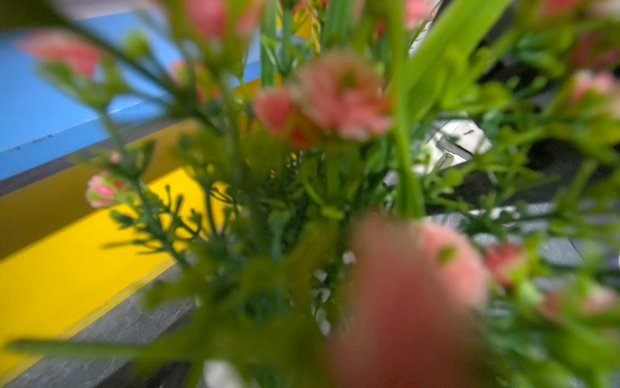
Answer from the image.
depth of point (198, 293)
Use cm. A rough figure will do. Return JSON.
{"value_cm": 6}

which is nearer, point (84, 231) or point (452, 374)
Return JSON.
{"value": "point (452, 374)"}

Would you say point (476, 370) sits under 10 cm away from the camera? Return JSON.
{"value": true}

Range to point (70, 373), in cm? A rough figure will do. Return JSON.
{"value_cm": 16}

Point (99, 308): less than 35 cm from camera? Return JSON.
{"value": true}

